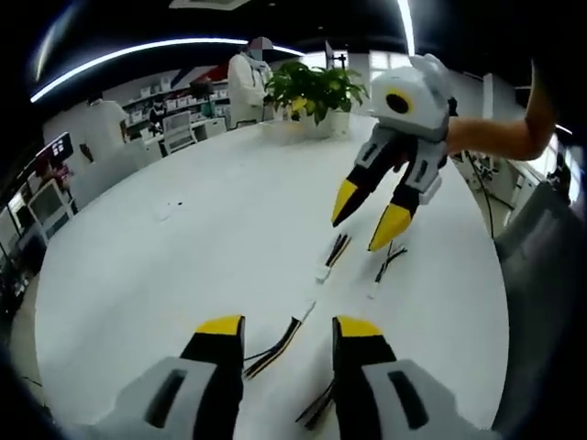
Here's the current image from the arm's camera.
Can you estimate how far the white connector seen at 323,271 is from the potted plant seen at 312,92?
Approximately 614mm.
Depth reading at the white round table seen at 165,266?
Approximately 220mm.
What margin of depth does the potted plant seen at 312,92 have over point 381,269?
Approximately 339mm.
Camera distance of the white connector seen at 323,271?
Approximately 203mm.
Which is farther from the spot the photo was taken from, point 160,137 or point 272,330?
Point 160,137.
